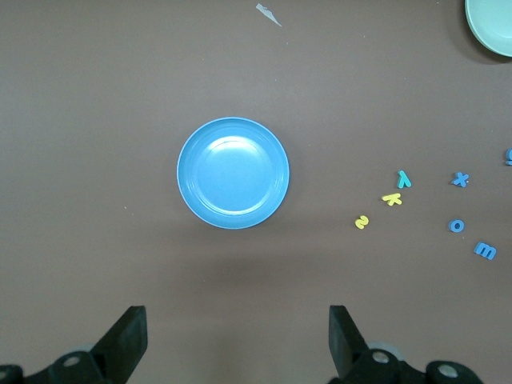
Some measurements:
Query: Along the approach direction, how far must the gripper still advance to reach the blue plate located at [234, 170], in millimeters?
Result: 405 millimeters
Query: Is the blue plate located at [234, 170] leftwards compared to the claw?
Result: yes
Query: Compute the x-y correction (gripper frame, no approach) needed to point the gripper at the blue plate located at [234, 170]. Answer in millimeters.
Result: left 35 millimeters and up 73 millimeters
